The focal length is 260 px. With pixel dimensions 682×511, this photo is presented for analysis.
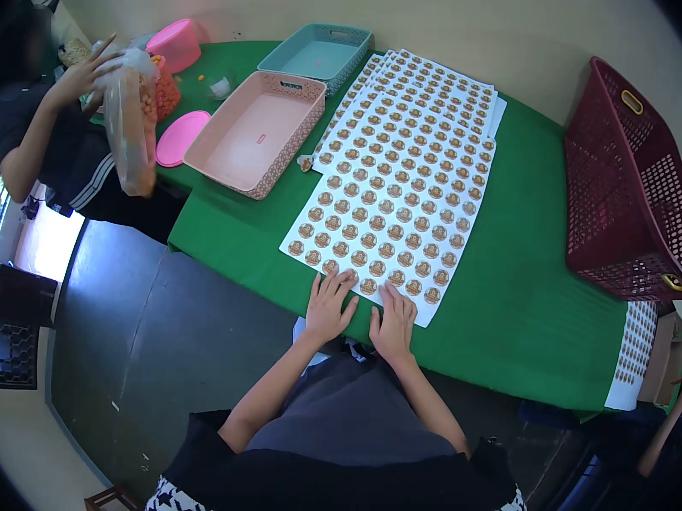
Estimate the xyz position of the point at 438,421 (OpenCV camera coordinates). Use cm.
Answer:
(15.3, 26.1, 32.7)

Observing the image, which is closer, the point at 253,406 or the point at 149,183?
the point at 253,406

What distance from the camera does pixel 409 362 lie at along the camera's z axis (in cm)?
40.3

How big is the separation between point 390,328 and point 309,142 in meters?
0.428

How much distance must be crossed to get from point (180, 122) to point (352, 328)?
30.31 inches

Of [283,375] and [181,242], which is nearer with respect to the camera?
[283,375]

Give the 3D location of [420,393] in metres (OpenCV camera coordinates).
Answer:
(0.128, 0.223, 0.366)

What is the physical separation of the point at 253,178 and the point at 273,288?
0.237m

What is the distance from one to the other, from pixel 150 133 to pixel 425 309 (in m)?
0.823

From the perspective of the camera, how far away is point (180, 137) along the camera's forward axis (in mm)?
614

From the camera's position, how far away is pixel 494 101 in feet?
1.843

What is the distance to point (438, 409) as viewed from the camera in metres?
0.344

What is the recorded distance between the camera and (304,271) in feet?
1.633

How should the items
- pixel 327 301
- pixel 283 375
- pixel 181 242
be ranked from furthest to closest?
pixel 181 242 > pixel 327 301 > pixel 283 375

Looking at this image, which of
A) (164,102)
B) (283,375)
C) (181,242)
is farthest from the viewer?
(164,102)

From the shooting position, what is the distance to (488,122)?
0.545 metres

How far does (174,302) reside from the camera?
1321 millimetres

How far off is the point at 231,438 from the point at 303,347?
196 mm

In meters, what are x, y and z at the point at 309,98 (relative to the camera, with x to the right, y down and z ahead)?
(-0.080, -0.400, 0.577)

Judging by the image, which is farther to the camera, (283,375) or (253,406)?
(283,375)

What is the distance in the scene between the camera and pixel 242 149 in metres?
0.559

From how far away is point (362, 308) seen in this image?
0.466 m

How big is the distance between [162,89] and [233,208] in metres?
0.562
